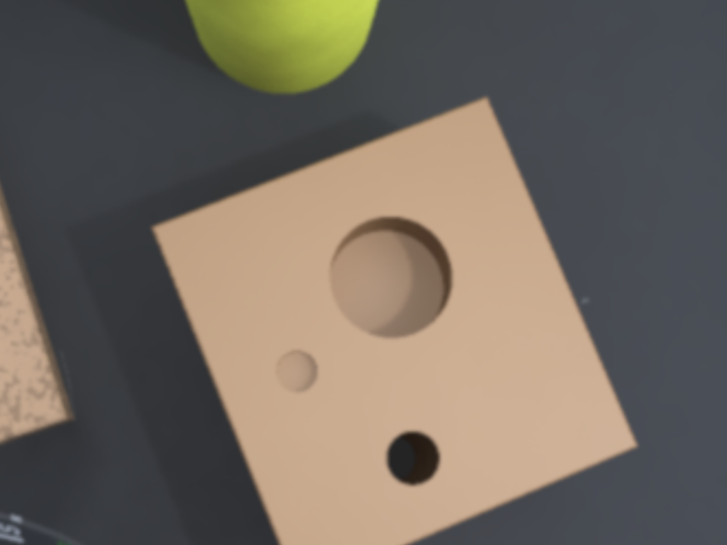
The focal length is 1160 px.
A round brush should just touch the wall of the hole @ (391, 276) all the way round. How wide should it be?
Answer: about 2.9 cm
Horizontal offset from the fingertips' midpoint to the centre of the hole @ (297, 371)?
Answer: about 3.7 cm
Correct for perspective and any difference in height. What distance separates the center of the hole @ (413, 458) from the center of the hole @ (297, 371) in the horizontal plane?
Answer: about 3.4 cm
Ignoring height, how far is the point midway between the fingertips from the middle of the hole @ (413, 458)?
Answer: about 3.5 cm
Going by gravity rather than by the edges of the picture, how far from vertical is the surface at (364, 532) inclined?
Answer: about 90 deg
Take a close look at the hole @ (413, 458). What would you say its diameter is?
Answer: about 1.3 cm
